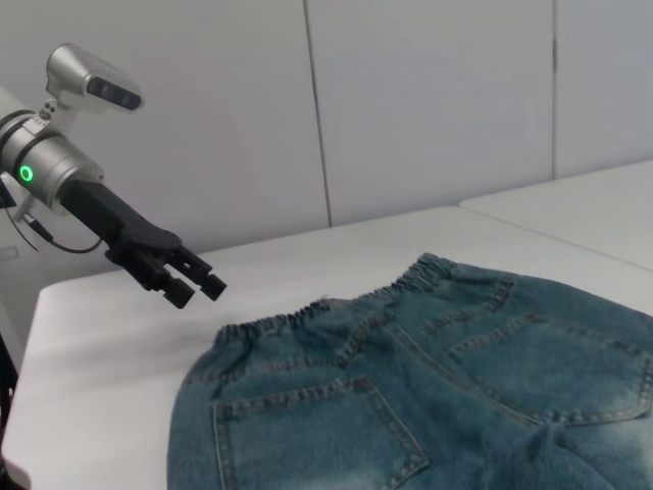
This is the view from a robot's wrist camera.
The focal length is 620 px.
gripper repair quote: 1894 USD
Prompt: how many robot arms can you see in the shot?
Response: There is one robot arm in view.

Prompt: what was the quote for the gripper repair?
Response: 1894 USD

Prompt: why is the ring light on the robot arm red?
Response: It's not red, it's glowing green.

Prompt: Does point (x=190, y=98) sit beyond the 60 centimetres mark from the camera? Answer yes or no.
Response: yes

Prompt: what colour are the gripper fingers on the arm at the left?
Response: black

